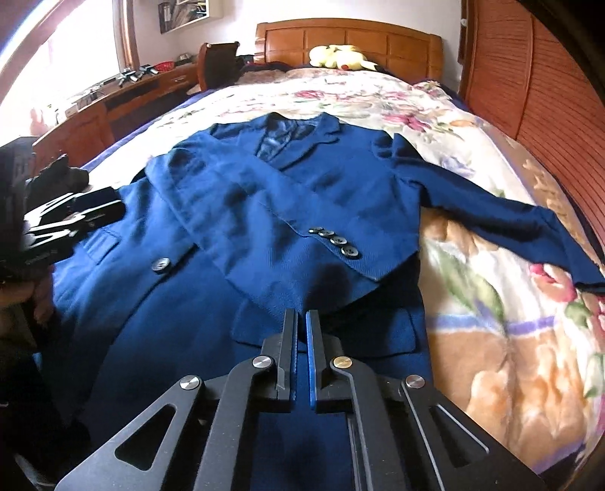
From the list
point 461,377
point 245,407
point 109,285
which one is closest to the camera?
point 245,407

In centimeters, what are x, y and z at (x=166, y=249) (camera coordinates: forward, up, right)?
(20.2, 1.2, -12.6)

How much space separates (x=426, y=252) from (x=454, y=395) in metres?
0.135

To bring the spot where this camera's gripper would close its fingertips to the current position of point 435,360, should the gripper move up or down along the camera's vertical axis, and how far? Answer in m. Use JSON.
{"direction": "down", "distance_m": 0.033}

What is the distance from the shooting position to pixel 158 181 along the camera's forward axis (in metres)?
0.283

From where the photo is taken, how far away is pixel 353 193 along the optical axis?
0.826 ft

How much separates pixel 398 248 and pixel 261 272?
111 millimetres

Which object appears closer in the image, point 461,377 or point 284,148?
point 461,377

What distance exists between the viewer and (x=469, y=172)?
0.347 metres

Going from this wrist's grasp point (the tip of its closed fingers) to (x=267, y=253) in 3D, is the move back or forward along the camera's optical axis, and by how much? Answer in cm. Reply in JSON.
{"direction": "forward", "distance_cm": 4.9}

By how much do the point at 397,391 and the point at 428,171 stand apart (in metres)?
0.279

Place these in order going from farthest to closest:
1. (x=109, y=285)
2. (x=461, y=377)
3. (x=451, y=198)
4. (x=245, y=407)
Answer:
(x=451, y=198), (x=109, y=285), (x=461, y=377), (x=245, y=407)

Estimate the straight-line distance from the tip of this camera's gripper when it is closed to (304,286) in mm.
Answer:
29

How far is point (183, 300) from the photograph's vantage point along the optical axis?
16.5 cm

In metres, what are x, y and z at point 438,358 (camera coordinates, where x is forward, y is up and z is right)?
(0.139, -0.069, 0.099)

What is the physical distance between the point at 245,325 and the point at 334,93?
99.9 centimetres

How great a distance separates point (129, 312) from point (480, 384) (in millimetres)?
276

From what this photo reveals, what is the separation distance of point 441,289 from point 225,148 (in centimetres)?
38.1

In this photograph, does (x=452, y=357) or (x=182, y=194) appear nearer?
(x=452, y=357)

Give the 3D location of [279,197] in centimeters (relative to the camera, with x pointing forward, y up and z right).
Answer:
(24.1, 6.7, -2.1)

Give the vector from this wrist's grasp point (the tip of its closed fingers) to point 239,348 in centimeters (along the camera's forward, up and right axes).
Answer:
(1.4, -1.9, -4.0)

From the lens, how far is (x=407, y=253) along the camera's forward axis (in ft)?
0.586

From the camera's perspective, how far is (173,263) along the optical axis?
188mm

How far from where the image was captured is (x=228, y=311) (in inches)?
6.33

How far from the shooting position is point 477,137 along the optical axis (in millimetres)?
399

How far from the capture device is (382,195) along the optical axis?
0.800ft

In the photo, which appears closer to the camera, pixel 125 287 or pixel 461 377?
pixel 461 377
